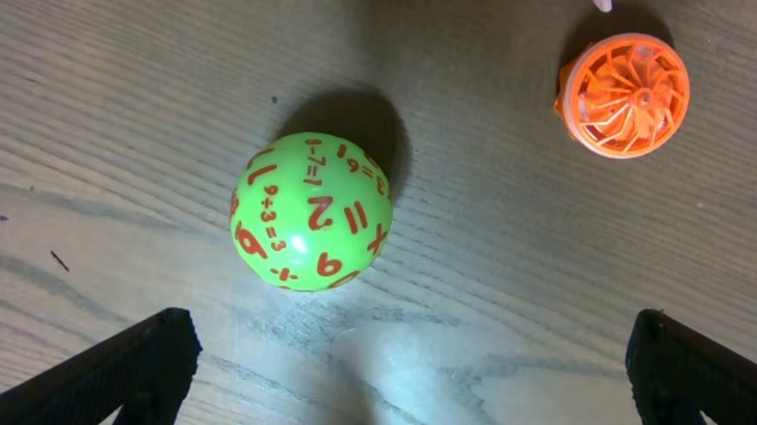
To be in the horizontal centre of the wrist-camera image, the orange disc toy would need to be nudged to the left.
The vertical direction in the image that takes the gripper away from the orange disc toy is down.
